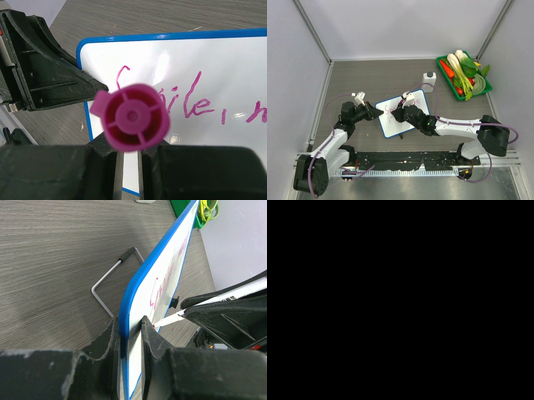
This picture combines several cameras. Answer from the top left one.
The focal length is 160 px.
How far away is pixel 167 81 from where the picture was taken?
0.505ft

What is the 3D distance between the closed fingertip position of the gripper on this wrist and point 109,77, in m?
0.06

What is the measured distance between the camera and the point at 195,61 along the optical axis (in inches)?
5.41

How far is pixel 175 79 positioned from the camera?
150 mm

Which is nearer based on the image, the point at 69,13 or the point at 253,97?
the point at 253,97

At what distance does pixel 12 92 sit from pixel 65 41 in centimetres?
32.8

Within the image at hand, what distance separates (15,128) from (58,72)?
352 millimetres

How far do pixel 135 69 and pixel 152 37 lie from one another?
0.04 meters

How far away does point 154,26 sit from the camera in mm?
336

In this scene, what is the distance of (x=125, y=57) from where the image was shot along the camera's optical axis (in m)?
0.16

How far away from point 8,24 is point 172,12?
283 millimetres

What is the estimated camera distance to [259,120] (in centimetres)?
13.2

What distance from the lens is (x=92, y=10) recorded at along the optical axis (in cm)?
43.4

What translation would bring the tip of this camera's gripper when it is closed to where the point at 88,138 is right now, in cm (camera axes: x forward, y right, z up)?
(17.8, -8.9, -6.0)

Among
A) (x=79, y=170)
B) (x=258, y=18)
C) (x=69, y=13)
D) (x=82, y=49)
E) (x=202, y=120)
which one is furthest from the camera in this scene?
(x=69, y=13)

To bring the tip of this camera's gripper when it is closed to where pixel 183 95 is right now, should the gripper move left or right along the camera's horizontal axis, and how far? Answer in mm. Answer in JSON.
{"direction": "right", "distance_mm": 49}

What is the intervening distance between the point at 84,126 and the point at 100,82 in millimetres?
182

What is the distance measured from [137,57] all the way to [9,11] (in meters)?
0.12

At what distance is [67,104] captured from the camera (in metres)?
0.18

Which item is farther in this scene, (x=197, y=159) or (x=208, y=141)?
(x=208, y=141)

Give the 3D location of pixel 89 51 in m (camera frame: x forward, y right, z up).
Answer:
(0.179, -0.049, 0.054)

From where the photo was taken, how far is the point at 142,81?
16.5 centimetres

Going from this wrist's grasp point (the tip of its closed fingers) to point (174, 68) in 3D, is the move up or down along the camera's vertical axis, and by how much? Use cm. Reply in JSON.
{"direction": "up", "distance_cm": 4.6}

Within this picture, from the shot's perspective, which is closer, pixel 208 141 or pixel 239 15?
pixel 208 141

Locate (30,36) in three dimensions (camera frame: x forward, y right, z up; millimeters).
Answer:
(160, -102, 62)

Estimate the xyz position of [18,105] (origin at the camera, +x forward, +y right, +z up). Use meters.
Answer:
(0.167, -0.119, -0.006)

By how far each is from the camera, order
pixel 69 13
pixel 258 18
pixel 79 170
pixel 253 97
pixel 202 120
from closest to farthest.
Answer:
pixel 79 170
pixel 253 97
pixel 202 120
pixel 258 18
pixel 69 13
